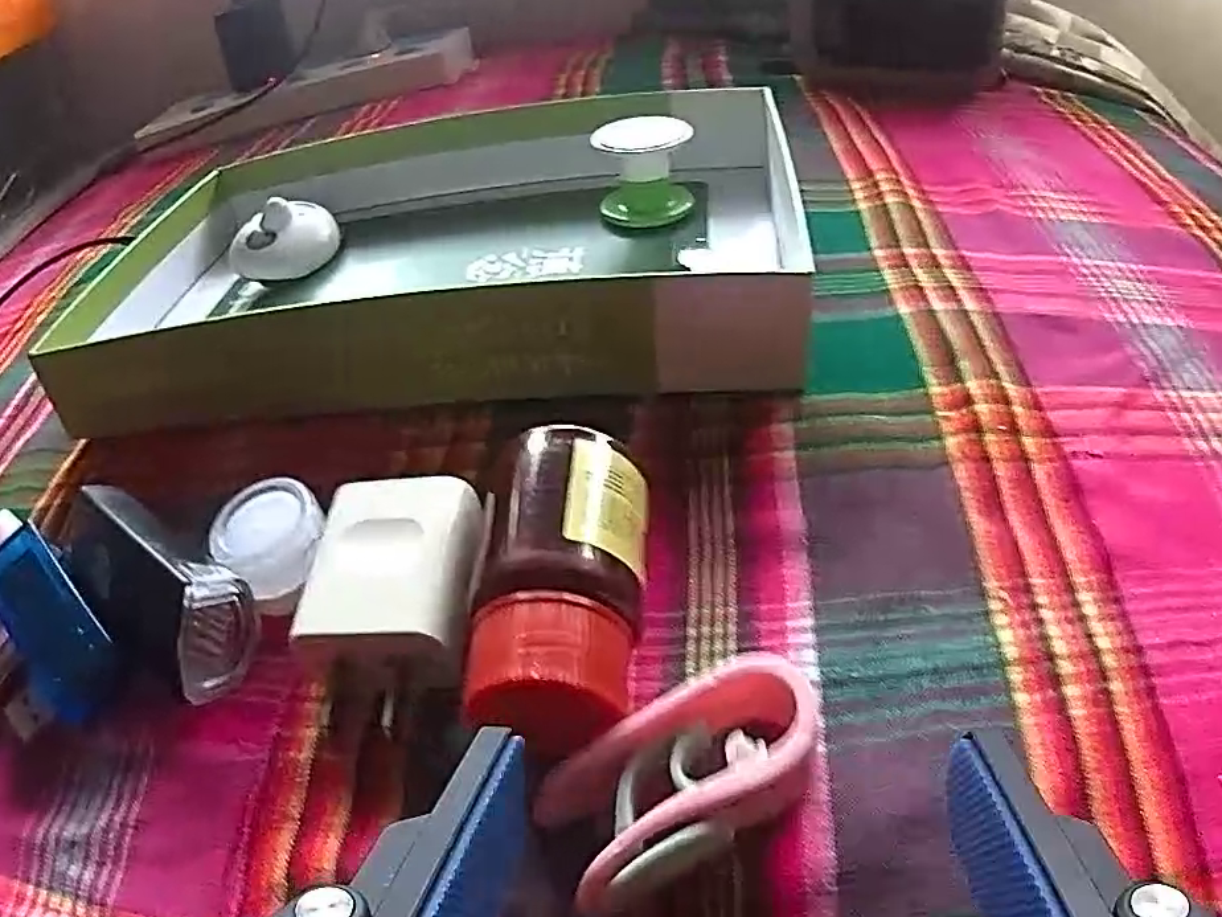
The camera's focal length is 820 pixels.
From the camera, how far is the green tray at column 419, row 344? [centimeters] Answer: About 19.0 cm from the camera.
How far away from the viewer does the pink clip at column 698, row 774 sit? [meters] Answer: The pink clip at column 698, row 774 sits about 0.125 m away.
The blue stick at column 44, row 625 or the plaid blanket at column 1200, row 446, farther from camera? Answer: That's the plaid blanket.
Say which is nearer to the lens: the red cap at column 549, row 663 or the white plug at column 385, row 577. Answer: The red cap is closest.
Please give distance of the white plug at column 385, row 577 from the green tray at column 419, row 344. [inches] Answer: About 2.9 in, straight-line.
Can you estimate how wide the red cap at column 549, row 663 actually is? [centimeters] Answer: I'd put it at 2.6 cm.
